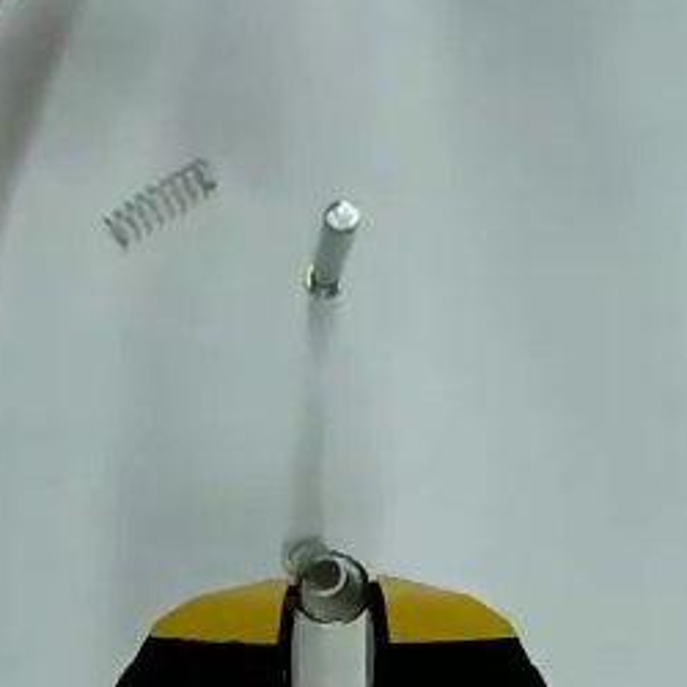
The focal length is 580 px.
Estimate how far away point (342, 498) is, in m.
0.218
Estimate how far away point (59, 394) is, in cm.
22.0
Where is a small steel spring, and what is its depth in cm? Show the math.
Position in the image: (188, 188)
Endpoints: (110, 234), (211, 173)
Apparent size = √((211 - 110)² + (234 - 173)²) = 118 px
Physical size ≈ 5.4 cm
Distance = focal length × physical size / apparent size = 580 × 5.4 / 118 = 26.5 cm
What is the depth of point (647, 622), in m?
0.209
